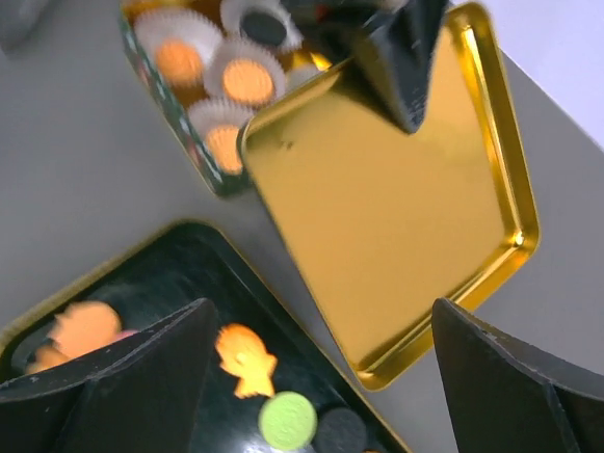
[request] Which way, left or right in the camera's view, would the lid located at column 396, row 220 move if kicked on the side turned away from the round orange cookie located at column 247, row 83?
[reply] left
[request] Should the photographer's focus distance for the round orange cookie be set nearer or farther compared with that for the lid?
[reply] farther
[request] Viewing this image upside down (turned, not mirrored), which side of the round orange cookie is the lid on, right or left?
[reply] left
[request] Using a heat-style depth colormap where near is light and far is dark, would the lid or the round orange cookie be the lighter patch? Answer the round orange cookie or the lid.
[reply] the lid
